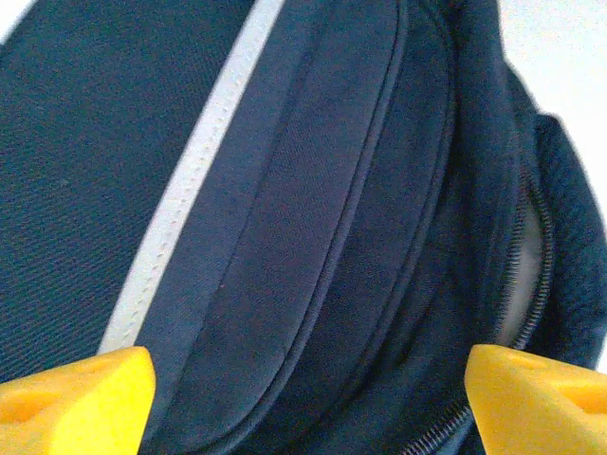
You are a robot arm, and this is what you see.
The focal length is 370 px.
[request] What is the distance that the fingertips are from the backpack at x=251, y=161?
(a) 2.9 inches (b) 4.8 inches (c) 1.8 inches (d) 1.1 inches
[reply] (a)
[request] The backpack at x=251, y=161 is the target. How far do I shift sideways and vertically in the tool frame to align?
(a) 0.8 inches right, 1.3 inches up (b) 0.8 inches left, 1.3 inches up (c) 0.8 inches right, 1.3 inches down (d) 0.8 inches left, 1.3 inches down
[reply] (b)
